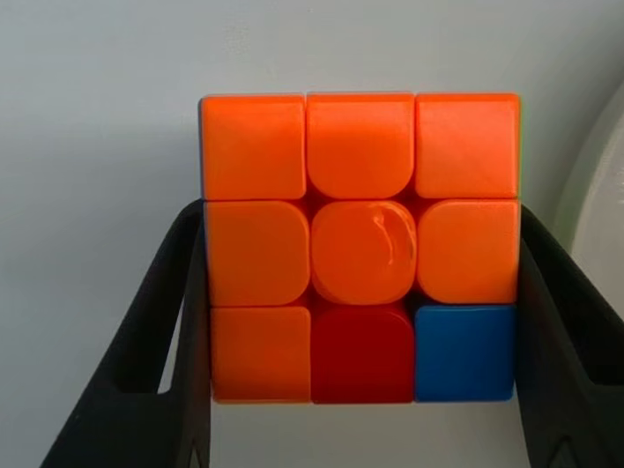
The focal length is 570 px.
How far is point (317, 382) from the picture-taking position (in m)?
0.107

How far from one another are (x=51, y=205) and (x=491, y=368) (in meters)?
0.130

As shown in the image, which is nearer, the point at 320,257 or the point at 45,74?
the point at 320,257

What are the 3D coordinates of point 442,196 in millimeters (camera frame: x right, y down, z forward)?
(24, -7, 105)

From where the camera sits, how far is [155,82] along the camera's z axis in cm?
16.8

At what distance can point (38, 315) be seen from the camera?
6.56 inches

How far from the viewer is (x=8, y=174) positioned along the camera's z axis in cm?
16.6

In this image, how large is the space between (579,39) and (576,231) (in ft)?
0.216

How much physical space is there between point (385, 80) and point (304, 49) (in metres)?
0.026

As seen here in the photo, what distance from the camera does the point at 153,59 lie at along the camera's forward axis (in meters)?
0.167

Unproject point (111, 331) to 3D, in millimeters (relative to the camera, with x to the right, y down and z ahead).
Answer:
(-59, 29, 168)

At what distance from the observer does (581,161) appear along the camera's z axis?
0.157m

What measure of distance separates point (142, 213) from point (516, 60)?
0.401ft

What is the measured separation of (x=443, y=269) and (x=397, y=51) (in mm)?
91

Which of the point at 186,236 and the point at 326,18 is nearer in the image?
the point at 186,236

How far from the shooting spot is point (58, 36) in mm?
166

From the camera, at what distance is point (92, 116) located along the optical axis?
0.547 ft

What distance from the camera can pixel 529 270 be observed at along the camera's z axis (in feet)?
0.333

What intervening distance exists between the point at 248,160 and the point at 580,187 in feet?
0.319

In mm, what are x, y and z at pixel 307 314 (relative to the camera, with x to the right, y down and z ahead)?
(-1, 15, 106)

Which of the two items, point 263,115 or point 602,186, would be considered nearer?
point 263,115
